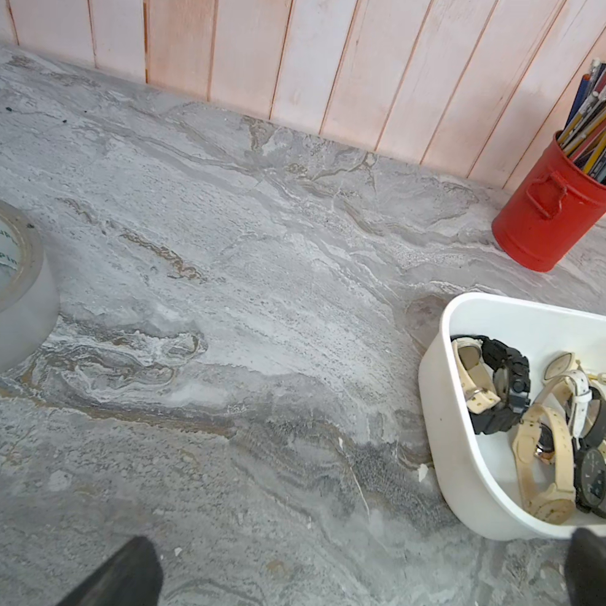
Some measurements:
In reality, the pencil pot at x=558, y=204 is 0.109 m wide.
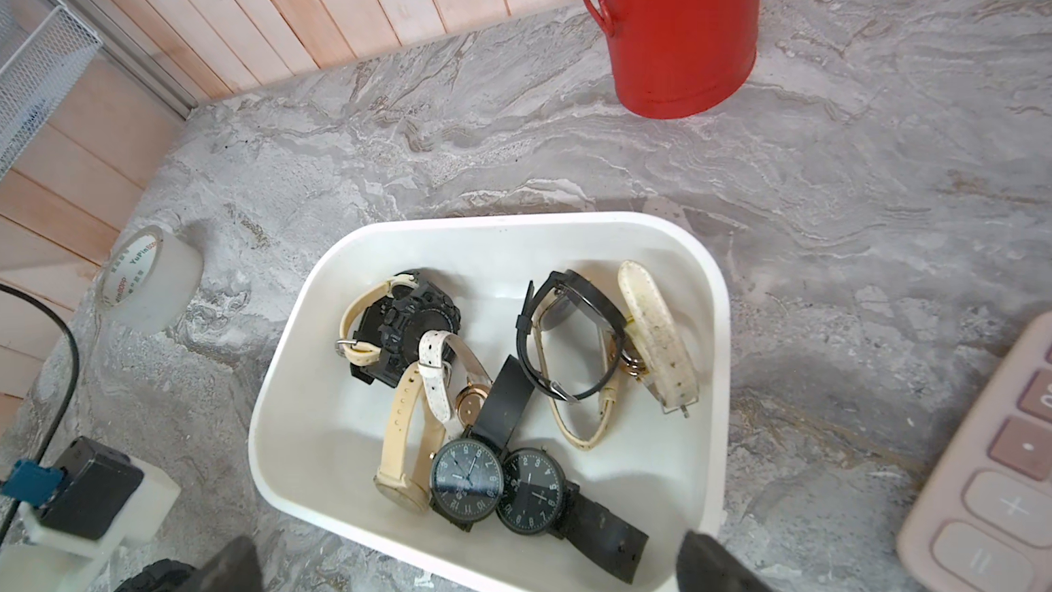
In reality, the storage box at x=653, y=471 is 0.170 m wide.
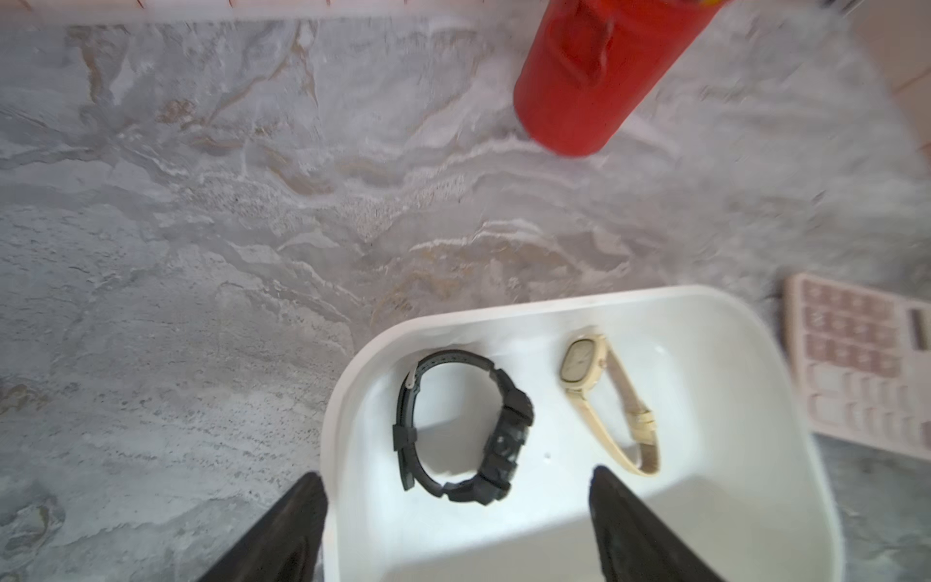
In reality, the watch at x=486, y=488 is 0.069 m wide.
